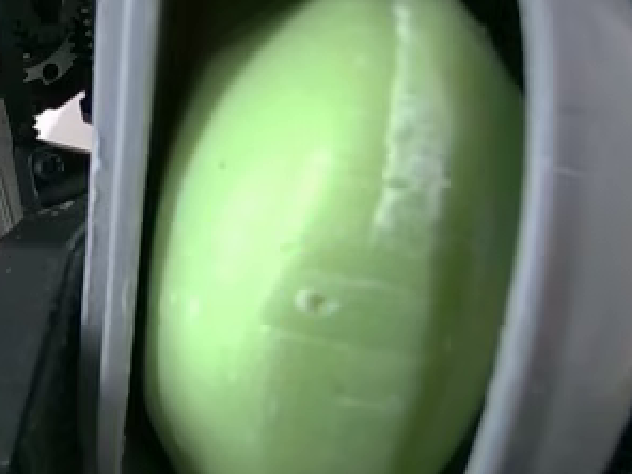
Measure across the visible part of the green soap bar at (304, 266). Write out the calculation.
Actual size ≈ 2.5 cm
Opposite edges: (155, 242), (502, 300)
Size in the image = sqrt((502 - 155)^2 + (300 - 242)^2) = 352 px
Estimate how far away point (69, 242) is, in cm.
7.5
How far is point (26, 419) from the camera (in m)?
0.060
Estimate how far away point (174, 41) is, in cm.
6.5
